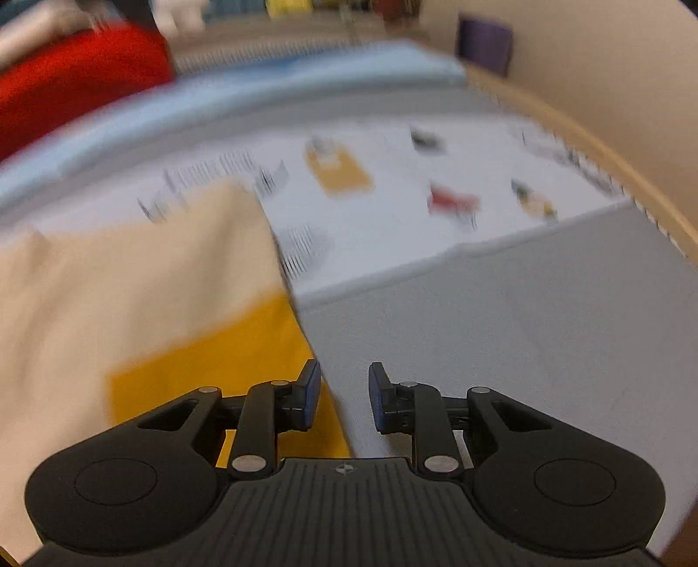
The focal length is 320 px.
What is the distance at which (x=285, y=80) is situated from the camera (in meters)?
0.62

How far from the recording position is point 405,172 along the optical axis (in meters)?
0.39

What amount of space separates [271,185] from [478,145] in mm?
347

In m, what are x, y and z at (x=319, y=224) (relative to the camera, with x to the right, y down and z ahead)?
(-0.028, -0.067, 0.315)

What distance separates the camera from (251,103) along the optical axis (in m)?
0.55

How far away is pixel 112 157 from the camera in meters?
0.44

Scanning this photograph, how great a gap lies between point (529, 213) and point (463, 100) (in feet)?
1.55

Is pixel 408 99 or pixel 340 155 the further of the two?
pixel 408 99

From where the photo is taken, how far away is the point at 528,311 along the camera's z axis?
0.26 meters

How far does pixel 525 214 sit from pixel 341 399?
0.32 meters

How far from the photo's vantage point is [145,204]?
339mm

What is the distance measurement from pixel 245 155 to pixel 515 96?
0.66 meters

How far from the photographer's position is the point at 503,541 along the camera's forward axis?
0.04m

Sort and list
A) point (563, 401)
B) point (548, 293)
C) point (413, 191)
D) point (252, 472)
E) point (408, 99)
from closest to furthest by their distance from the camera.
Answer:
point (252, 472)
point (563, 401)
point (548, 293)
point (413, 191)
point (408, 99)

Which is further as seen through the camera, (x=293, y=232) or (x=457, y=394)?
(x=293, y=232)

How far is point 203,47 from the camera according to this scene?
0.82 metres

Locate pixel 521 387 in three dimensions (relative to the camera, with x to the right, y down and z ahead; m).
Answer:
(0.129, 0.070, 0.211)

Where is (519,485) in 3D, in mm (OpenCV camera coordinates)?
(32, 36, 46)

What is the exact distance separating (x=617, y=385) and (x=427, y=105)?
61.1cm

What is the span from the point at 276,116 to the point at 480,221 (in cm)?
40.0

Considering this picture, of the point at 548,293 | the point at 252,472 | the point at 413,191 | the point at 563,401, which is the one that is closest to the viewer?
the point at 252,472

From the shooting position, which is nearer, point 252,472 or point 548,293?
point 252,472

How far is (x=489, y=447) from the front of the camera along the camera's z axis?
65mm
